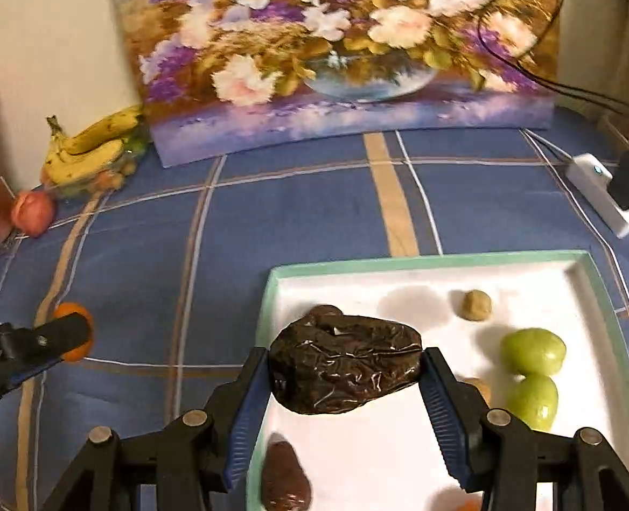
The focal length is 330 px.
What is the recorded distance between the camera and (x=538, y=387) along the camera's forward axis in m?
0.163

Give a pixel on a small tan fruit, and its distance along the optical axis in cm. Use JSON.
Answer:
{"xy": [476, 305], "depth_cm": 22.8}

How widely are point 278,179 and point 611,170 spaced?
47.5 centimetres

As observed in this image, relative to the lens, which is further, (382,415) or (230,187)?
(230,187)

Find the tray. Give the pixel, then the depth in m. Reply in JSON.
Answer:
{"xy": [608, 309], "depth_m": 0.194}

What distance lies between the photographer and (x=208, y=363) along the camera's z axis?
25.5 centimetres

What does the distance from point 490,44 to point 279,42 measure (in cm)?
26.6

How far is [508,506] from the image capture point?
4.2cm

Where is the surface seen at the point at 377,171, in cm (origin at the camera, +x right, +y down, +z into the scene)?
(7.0, -9.5, 35.7)

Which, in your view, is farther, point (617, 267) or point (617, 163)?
point (617, 163)

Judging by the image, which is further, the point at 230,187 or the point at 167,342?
the point at 230,187

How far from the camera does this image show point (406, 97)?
0.376 m

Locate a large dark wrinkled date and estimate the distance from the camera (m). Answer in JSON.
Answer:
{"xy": [344, 364], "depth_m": 0.111}

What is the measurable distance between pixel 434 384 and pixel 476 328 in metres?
0.168

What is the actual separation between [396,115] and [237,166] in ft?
0.706

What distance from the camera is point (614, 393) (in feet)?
0.552

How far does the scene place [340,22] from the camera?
0.316 m

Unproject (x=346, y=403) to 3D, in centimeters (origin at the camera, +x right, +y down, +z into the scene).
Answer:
(1.0, 5.1, 10.6)

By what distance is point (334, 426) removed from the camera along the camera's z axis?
210 millimetres

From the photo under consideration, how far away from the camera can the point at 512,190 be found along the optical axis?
31.7cm
